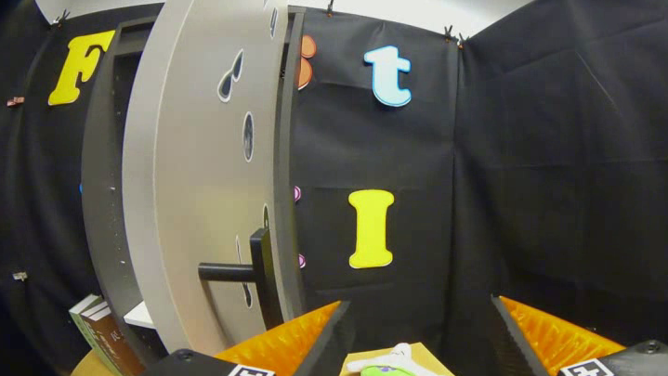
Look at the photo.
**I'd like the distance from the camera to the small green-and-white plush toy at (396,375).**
58.3 cm

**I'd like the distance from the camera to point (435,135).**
108.5 cm

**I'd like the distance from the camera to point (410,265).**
106.5 cm

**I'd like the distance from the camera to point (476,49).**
100.2 cm

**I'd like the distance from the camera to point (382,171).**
103.0 cm

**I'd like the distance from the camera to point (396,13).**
109.3 cm

